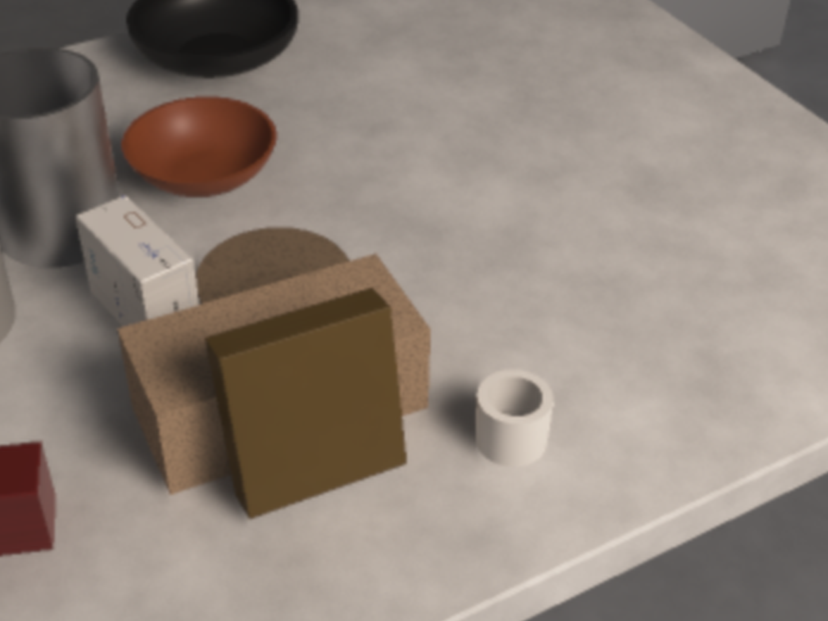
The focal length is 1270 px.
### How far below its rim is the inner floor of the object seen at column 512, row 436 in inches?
0.9 inches

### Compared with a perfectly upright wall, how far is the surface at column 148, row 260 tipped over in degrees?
90 degrees

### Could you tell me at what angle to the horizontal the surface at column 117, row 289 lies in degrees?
90 degrees

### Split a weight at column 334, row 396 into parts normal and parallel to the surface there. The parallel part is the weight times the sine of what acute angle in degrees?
77 degrees

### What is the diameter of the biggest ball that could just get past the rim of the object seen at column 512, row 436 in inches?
1.1 inches

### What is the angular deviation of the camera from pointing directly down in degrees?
48 degrees

